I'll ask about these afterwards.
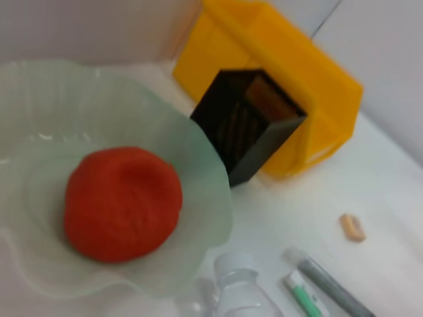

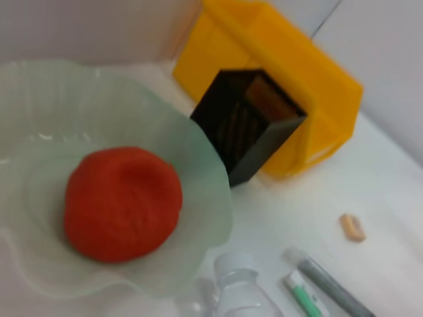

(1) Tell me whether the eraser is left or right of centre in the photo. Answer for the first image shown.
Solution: right
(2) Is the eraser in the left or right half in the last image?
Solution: right
